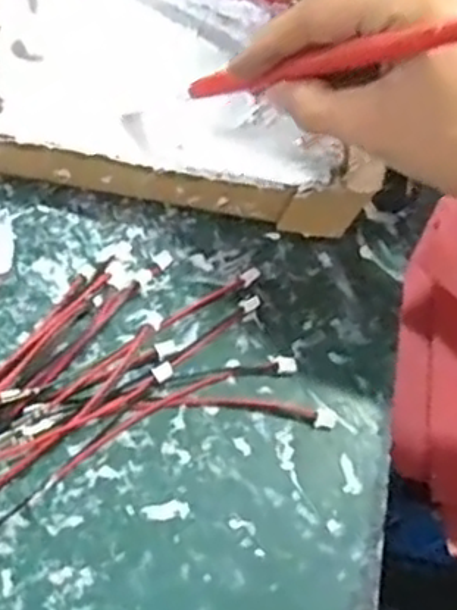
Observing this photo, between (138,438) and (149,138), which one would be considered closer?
(138,438)

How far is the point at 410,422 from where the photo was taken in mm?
890

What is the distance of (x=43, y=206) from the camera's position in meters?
0.435

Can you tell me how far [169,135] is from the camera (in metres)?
0.458

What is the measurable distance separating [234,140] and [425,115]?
6.08 inches

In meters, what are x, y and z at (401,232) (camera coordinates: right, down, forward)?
(0.088, -0.037, 0.455)

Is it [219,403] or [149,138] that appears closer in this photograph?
[219,403]

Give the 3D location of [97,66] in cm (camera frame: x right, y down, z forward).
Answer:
(-7.3, -13.3, 47.7)

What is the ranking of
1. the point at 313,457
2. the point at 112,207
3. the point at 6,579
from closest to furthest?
1. the point at 6,579
2. the point at 313,457
3. the point at 112,207

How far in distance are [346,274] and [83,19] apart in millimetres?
213

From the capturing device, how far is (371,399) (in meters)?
0.407

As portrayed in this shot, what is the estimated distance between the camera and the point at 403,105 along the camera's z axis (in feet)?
1.087

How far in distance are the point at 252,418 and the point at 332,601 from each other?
0.267 ft

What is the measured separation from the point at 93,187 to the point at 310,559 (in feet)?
0.666

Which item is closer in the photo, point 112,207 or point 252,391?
point 252,391

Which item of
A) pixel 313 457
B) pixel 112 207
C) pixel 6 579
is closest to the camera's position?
pixel 6 579

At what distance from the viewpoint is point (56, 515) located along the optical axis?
365mm

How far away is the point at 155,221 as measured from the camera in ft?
1.436

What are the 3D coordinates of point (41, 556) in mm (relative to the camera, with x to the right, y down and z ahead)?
(-76, 101, 357)

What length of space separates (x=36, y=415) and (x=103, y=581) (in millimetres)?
75

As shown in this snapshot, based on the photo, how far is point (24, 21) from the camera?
488 mm

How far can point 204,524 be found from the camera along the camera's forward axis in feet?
1.217

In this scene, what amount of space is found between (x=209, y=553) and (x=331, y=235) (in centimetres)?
16.8
